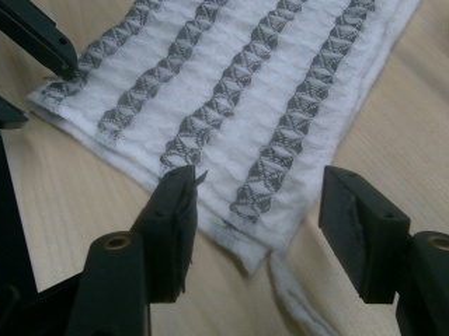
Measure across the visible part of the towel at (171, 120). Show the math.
Real size ~ 14.3 cm
Endpoints: (39, 88), (332, 159)
Size in pixels = sqrt((332 - 39)**2 + (159 - 88)**2) = 301 px
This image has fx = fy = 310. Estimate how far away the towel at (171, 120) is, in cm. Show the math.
Depth = focal length * real size / size in pixels = 310 * 14.3 / 301 = 14.7 cm
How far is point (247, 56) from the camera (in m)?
0.156
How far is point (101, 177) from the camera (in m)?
0.133
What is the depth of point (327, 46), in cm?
15.6
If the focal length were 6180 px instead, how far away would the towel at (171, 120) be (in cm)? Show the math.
Depth = focal length * real size / size in pixels = 6180 * 14.3 / 301 = 293.6 cm
